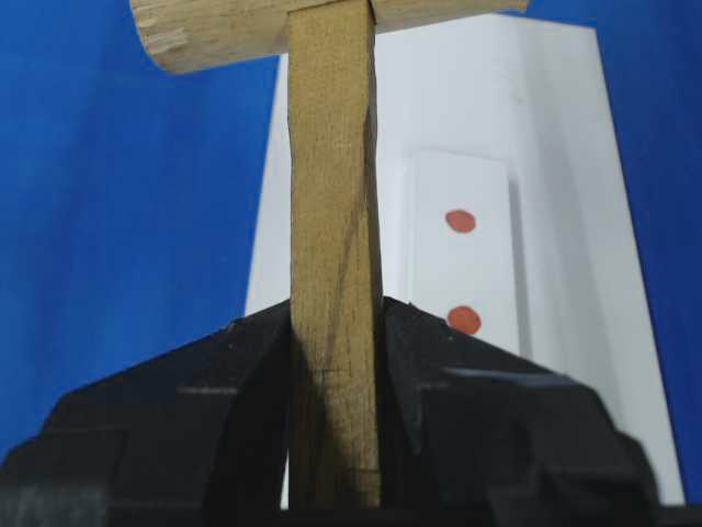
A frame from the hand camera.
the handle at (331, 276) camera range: 0.133 metres
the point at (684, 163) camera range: 0.459 metres
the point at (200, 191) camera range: 0.406 metres
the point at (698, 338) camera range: 0.392 metres
